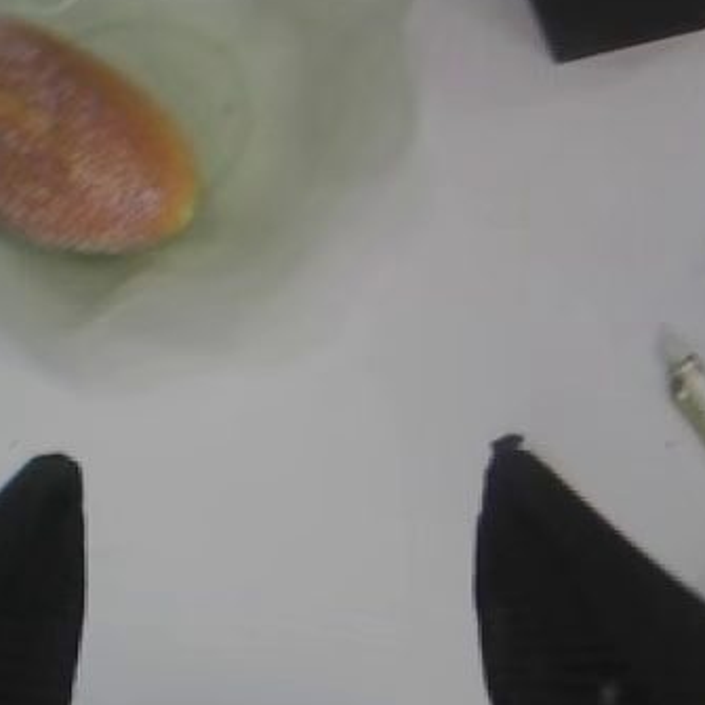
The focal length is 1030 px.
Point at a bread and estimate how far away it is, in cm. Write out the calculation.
Pixel: (53, 139)
Edge pixels: (11, 228), (111, 67)
Apparent size = sqrt((111 - 11)**2 + (228 - 67)**2) = 190 px
True size ~ 6.7 cm
Depth = focal length * true size / apparent size = 1030 * 6.7 / 190 = 36.3 cm
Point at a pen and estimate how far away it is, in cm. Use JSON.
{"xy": [703, 403], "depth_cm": 36.6}
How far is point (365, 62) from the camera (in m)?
0.384
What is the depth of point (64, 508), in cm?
10.5
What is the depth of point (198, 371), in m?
0.376
